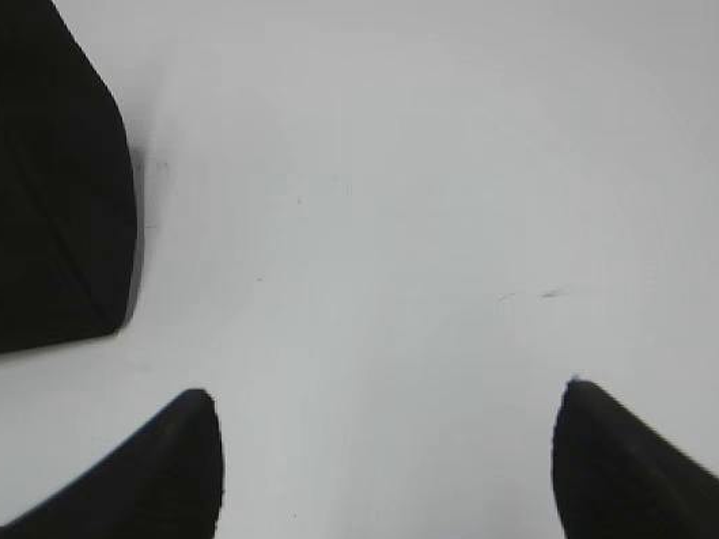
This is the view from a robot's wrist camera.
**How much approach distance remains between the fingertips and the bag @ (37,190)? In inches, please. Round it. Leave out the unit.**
7

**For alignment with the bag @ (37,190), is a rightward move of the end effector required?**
nope

